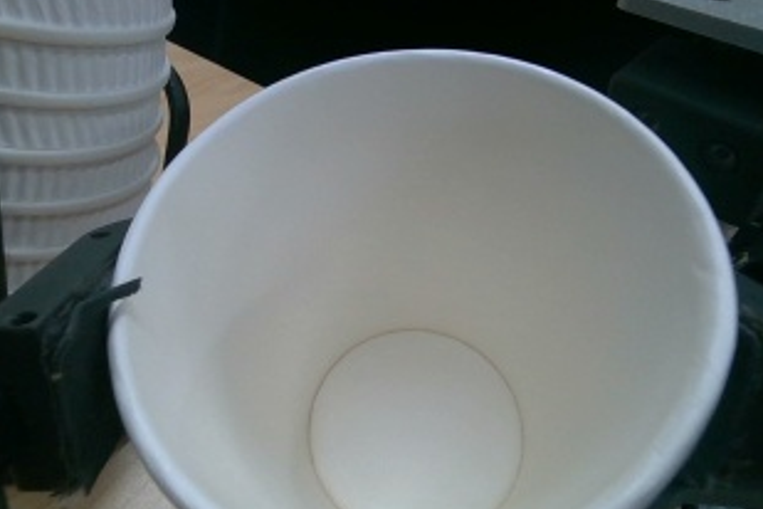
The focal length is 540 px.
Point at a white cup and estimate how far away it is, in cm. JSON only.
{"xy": [388, 181], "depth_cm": 9.5}
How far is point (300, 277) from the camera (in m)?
0.101
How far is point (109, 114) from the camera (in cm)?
13.7
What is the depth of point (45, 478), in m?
0.069
